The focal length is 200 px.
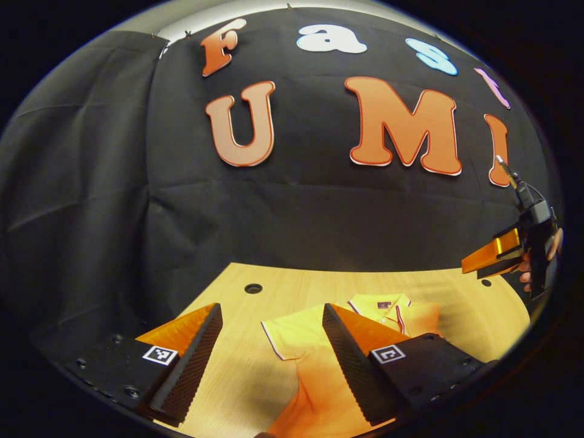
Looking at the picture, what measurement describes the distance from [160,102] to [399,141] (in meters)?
0.920

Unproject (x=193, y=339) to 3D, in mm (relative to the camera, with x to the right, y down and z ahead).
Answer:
(-53, 77, 79)

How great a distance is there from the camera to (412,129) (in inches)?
17.11

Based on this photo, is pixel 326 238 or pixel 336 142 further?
pixel 326 238

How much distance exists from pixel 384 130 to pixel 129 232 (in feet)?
3.113

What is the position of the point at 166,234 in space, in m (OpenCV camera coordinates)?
(-0.507, 0.071, 0.670)

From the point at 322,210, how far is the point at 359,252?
0.205 m

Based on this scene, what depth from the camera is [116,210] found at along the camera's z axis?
48.5cm

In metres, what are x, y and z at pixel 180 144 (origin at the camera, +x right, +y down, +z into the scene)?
(-0.404, -0.322, 0.590)

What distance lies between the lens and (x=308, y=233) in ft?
2.045

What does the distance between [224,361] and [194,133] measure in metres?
0.773

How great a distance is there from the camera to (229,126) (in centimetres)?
55.7

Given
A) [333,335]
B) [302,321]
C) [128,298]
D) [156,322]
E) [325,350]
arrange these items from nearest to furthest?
[333,335]
[325,350]
[302,321]
[128,298]
[156,322]

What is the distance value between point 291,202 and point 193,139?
44.3 centimetres

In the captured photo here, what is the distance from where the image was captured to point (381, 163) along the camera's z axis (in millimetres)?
500

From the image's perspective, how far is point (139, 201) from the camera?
592 mm

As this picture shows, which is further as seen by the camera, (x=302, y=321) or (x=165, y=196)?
(x=165, y=196)

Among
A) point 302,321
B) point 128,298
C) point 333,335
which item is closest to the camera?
point 333,335

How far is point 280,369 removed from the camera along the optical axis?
26.1 cm

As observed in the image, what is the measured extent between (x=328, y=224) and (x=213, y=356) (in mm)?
515

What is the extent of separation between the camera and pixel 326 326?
0.129 m

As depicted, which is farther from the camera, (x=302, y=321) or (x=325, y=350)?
(x=302, y=321)

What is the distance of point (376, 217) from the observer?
562 mm
